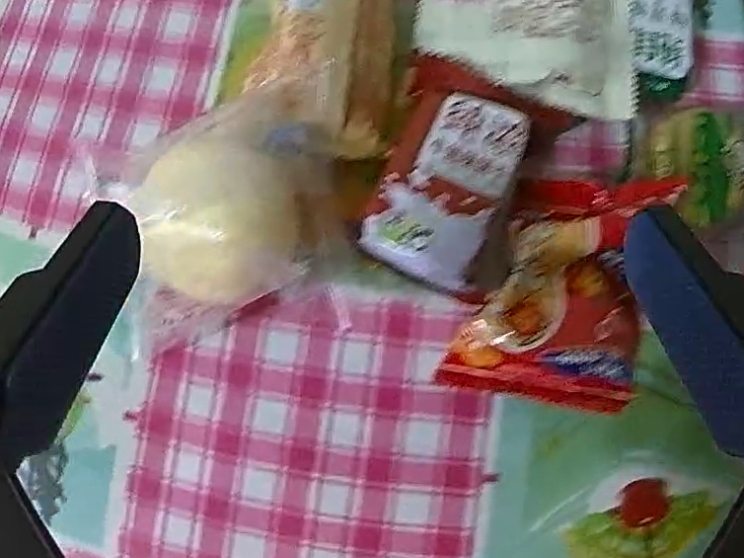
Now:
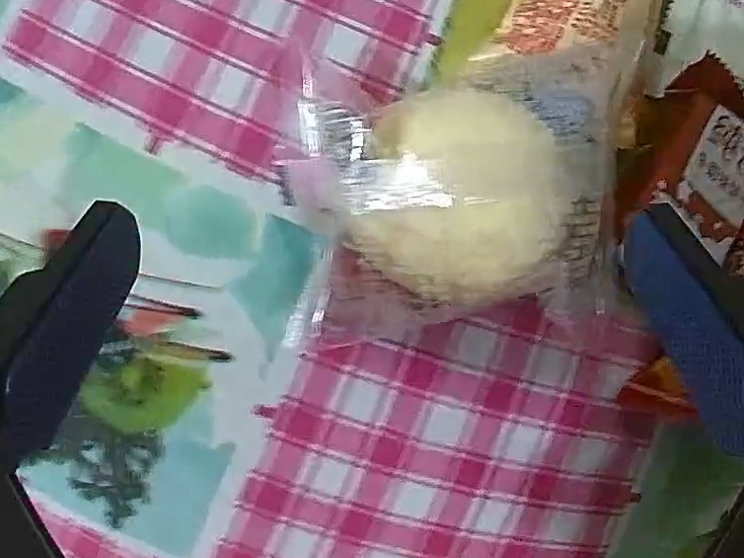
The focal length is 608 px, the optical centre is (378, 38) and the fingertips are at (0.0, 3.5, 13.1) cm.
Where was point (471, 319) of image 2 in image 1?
[270, 323]
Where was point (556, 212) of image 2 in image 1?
[253, 215]
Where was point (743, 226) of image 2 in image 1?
[508, 195]
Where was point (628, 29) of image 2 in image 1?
[326, 58]
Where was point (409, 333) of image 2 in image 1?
[223, 340]
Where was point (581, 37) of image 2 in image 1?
[283, 77]
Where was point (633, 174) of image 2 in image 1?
[381, 176]
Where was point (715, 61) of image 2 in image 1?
[434, 57]
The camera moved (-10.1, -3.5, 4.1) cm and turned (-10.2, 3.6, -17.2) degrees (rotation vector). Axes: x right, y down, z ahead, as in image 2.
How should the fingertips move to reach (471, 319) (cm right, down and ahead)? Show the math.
Match in image 1: (270, 323)
Lens distortion: too large to triangulate
Estimated depth ≈ 16.6 cm
Right of the camera ≈ 2.8 cm
Down from the camera ≈ 8.4 cm
Offset = (right, down, depth) - fingertips = (2.8, 8.4, 16.6) - (0.0, 3.5, 13.1) = (2.8, 4.9, 3.5) cm
Between the fingers? no
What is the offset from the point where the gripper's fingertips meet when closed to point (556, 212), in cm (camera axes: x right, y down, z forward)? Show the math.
Match in image 1: (253, 215)
Lens distortion: significant, but it mostly cancels in the depth
Without the rotation = (253, 215) rotated by (10.2, -3.6, 17.2) degrees = (187, 56)
Shift in x = 187 - 556 = -369 px
Pixels from centre = 187 - 378 = -191 px
Depth = (focal length × move right - pixels from centre × move ahead) / shift = (608 × (-10.1) - (-191) × 4.1) / (-369) = (-6140.8 - (-783.1)) / (-369) = -5357.7 / (-369) = 14.5 cm
Right of the camera ≈ 4.5 cm
Down from the camera ≈ 4.4 cm
Offset = (right, down, depth) - fingertips = (4.5, 4.4, 14.5) - (0.0, 3.5, 13.1) = (4.5, 0.9, 1.4) cm
Between the fingers? maybe
